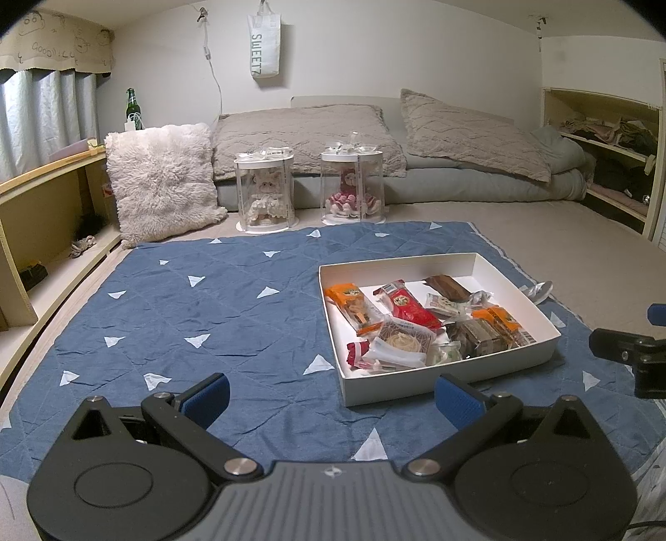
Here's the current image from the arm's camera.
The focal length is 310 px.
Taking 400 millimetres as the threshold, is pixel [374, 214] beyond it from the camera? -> Yes
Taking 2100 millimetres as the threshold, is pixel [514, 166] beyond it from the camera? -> No
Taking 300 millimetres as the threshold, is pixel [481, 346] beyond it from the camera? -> Yes
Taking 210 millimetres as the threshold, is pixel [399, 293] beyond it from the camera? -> Yes
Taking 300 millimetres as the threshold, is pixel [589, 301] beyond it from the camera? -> Yes
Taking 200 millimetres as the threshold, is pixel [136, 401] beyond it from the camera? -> Yes
